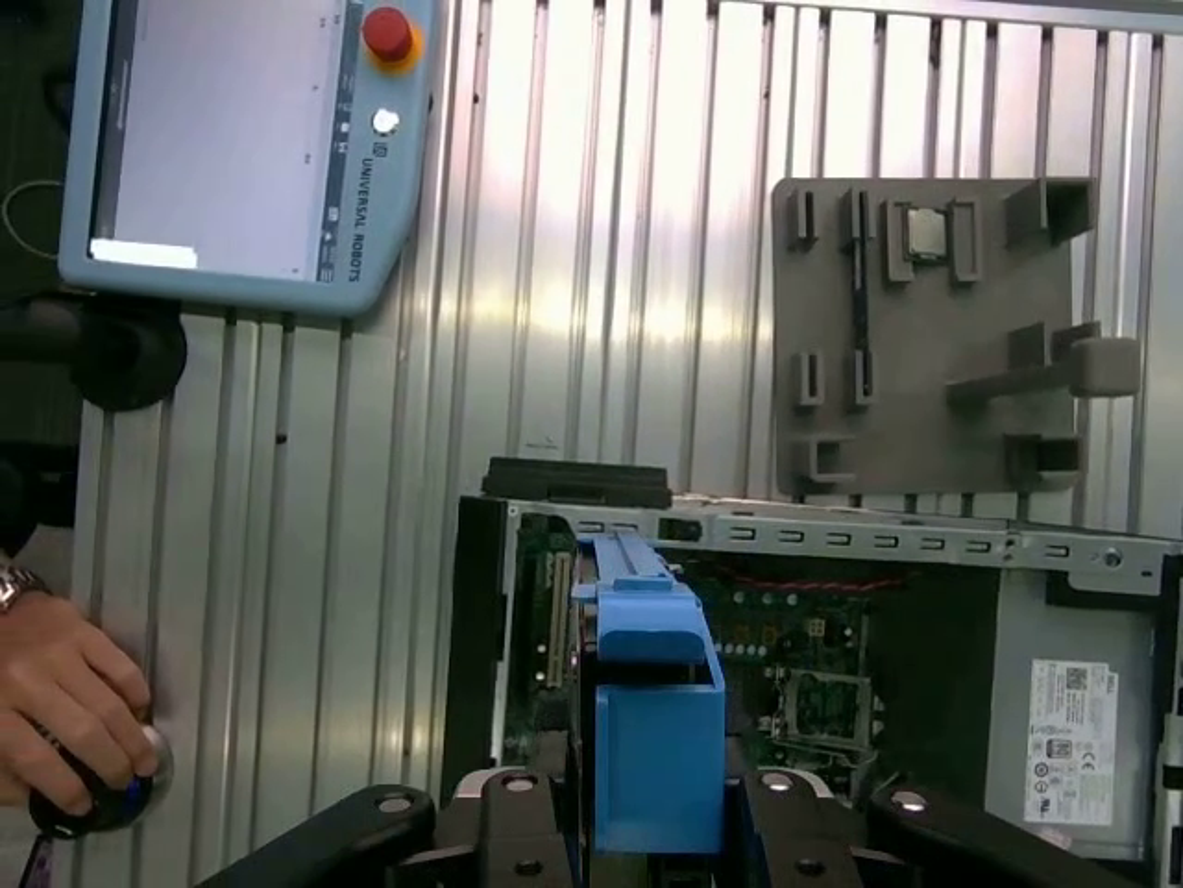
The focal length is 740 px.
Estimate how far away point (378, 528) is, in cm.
50.5
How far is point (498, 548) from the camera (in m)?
0.331
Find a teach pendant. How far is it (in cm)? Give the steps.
Position in the image: (241, 147)
Endpoints: (72, 125), (421, 161)
Size in the image = √((421 - 72)² + (161 - 125)²) = 351 px
True size ≈ 23.0 cm
Distance = focal length × true size / size in the image = 740 × 23.0 / 351 = 48.5 cm
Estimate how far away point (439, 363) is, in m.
0.507
